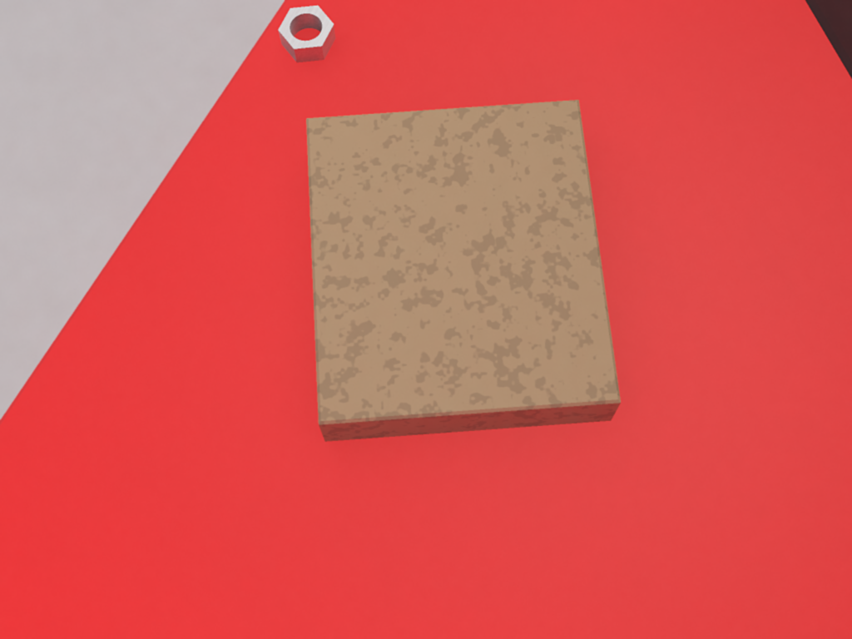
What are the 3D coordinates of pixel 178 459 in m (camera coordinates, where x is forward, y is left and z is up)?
(0.331, 0.073, -0.041)

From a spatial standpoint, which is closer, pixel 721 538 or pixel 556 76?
pixel 721 538

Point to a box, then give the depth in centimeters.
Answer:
[457, 272], 32.9 centimeters

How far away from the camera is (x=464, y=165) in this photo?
13.44 inches

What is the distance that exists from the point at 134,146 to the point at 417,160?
3.753ft

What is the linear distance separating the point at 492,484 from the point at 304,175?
118 millimetres

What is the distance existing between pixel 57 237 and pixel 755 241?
115.9cm

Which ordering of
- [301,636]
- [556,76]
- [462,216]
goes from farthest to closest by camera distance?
[556,76]
[462,216]
[301,636]

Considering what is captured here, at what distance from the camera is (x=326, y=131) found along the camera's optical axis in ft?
1.135

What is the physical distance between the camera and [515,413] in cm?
31.8

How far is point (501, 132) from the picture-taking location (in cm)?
34.5

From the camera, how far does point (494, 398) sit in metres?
0.316

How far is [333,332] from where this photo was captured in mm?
323

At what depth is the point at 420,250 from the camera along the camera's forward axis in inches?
13.06

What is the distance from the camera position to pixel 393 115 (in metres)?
0.348

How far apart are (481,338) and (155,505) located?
10.7cm

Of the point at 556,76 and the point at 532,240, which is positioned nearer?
the point at 532,240

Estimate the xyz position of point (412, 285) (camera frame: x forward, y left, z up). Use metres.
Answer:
(0.328, 0.004, 0.010)
